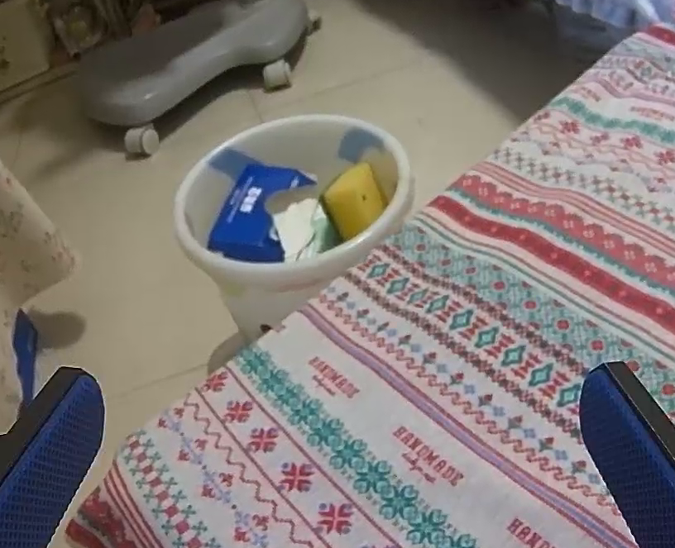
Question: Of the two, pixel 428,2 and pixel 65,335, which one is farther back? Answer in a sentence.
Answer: It's pixel 428,2.

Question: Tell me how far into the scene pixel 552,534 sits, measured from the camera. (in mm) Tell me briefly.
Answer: Somewhere near 196 millimeters.

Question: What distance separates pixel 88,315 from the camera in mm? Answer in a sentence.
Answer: Its depth is about 819 millimeters.

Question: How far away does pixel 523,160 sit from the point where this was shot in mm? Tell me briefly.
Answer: Looks like 364 millimeters.

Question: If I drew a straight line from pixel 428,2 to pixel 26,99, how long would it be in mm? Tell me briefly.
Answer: roughly 1207 millimeters

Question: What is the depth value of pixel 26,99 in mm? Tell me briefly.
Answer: Approximately 1416 millimeters.

